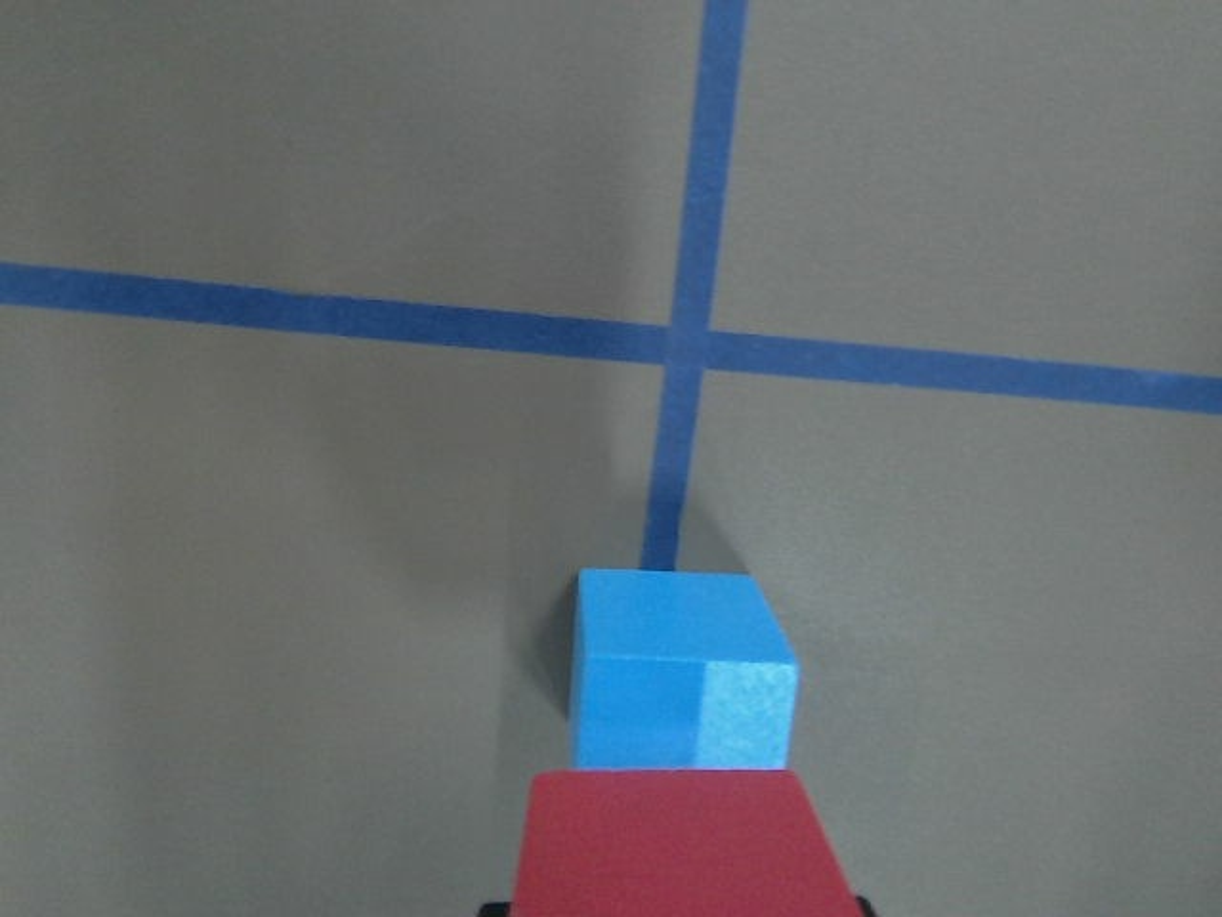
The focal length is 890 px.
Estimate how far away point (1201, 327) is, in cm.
23.2
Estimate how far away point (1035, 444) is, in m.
0.239
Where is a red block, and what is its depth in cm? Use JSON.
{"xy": [621, 841], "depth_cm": 14.3}
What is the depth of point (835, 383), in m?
0.231
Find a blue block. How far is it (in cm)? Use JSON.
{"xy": [684, 667], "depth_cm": 19.3}
